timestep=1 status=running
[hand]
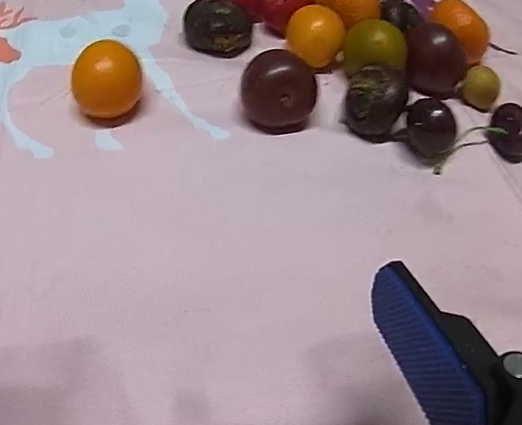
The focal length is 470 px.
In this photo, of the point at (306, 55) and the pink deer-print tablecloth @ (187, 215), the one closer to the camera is the pink deer-print tablecloth @ (187, 215).
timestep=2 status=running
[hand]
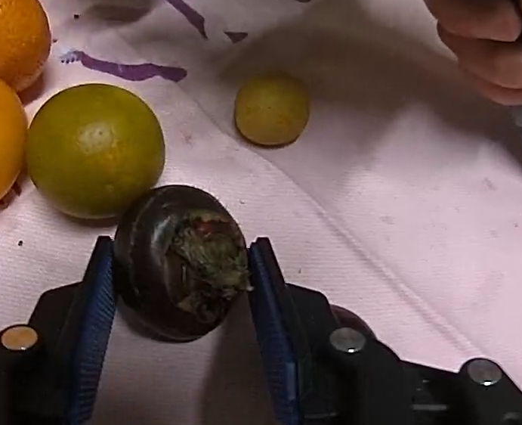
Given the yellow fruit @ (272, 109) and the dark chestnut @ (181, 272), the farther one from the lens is the yellow fruit.
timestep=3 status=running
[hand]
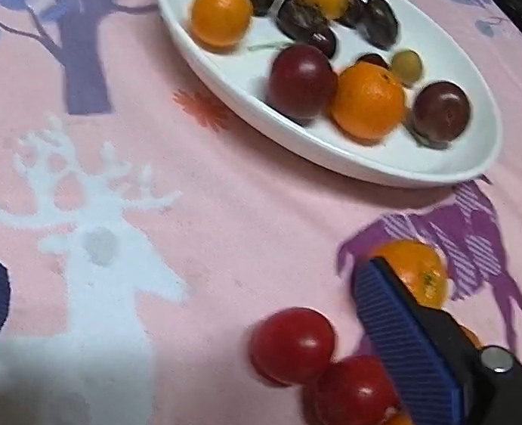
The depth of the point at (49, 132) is 19.5 cm.
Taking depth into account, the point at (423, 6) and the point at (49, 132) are 43.2 cm apart.
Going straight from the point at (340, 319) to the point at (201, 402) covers 7.3 cm.
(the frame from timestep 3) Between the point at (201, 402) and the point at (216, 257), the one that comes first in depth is the point at (201, 402).
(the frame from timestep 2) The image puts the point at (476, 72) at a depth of 14.1 cm.
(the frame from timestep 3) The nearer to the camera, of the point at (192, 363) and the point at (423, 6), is the point at (192, 363).
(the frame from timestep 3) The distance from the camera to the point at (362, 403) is 15.4 cm.
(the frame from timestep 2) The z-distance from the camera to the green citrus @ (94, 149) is 10.5 cm.
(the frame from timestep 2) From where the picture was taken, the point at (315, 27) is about 19.5 cm away.
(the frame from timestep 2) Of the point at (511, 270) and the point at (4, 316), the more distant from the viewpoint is the point at (511, 270).
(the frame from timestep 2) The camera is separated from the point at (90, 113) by 10.5 cm.
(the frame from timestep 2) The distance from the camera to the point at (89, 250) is 12.4 cm.
